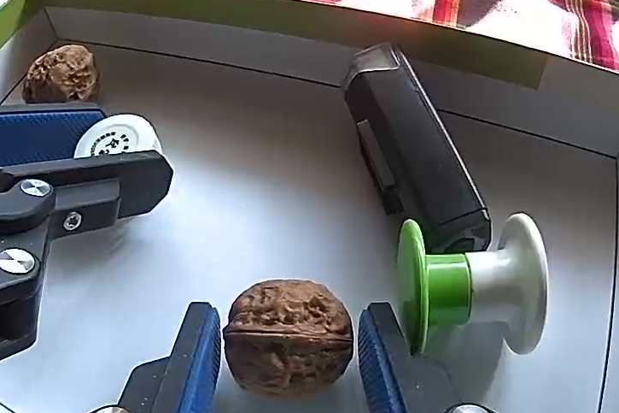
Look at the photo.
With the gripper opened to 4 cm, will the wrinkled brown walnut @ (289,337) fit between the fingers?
yes
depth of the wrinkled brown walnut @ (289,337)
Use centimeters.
10.7
